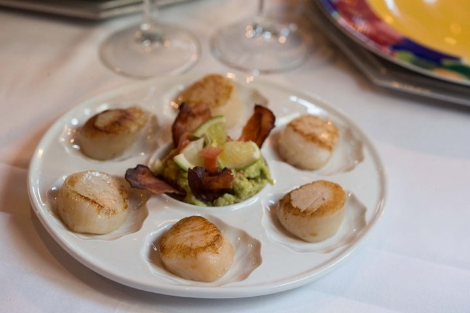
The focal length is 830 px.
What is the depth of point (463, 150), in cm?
64.8
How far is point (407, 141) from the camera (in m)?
0.654
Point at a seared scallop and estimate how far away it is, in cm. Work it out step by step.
Pixel: (196, 250)
Endpoints: (162, 237), (231, 263)
Apparent span = √((231 - 162)² + (263 - 237)²) = 74 px
Real span ≈ 4.5 cm
Depth = focal length · real span / apparent span = 830 · 4.5 / 74 = 50.5 cm
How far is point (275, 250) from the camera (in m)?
0.515
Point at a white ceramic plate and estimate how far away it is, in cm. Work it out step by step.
Pixel: (237, 222)
Endpoints: (28, 188), (383, 206)
Apparent span = √((383 - 28)² + (206 - 188)²) = 355 px
Real span ≈ 23.2 cm
Depth = focal length · real span / apparent span = 830 · 23.2 / 355 = 54.2 cm
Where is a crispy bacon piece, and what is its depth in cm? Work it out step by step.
Pixel: (149, 180)
Endpoints: (126, 171), (184, 193)
Apparent span = √((184 - 126)² + (193 - 171)²) = 62 px
Real span ≈ 4.1 cm
Depth = focal length · real span / apparent span = 830 · 4.1 / 62 = 54.9 cm
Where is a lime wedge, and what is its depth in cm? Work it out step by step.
Pixel: (239, 154)
Endpoints: (218, 158), (260, 151)
Apparent span = √((260 - 218)² + (158 - 151)²) = 43 px
Real span ≈ 2.9 cm
Depth = focal length · real span / apparent span = 830 · 2.9 / 43 = 56.0 cm
